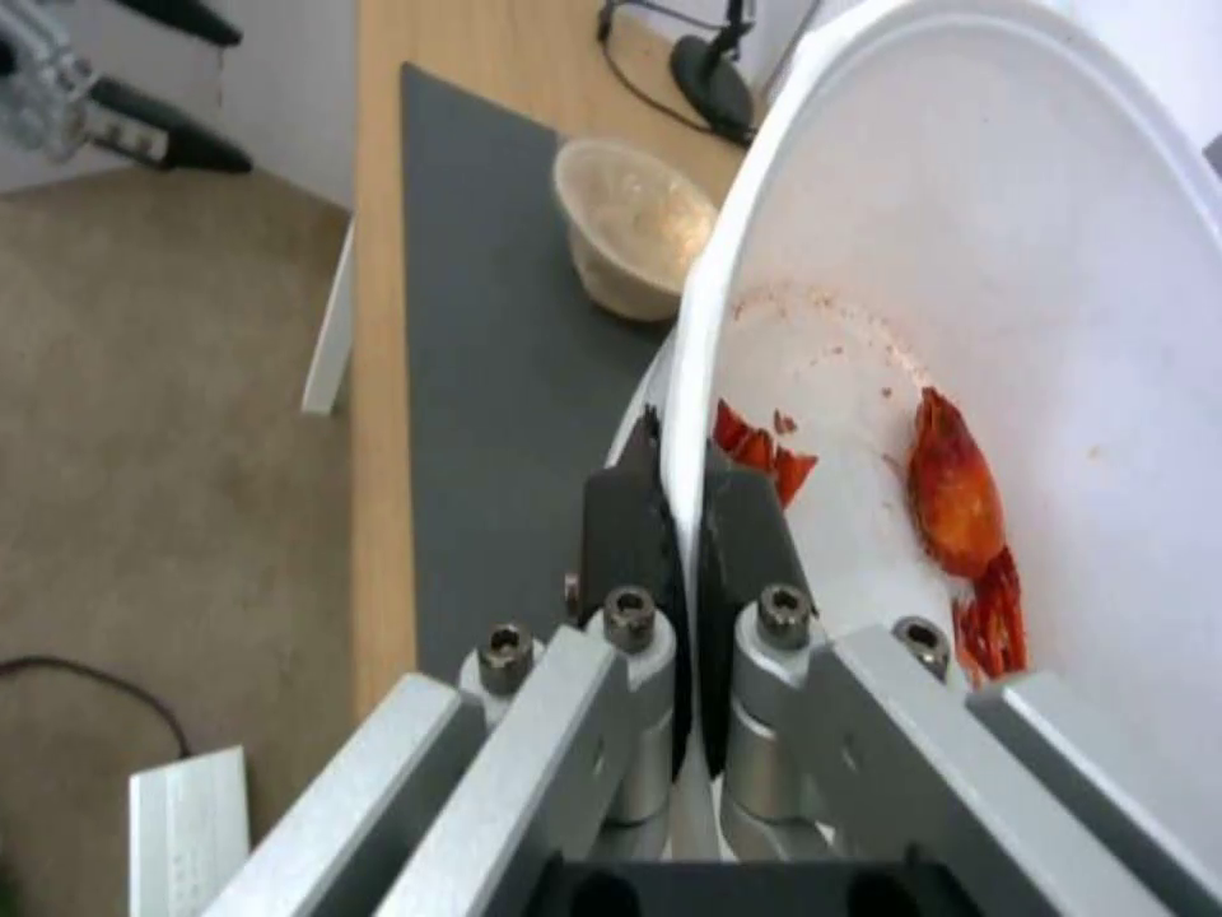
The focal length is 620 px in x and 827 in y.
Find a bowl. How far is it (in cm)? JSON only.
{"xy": [638, 218], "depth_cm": 63.0}
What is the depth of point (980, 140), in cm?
17.2
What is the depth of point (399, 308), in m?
0.475
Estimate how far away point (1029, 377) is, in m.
0.209
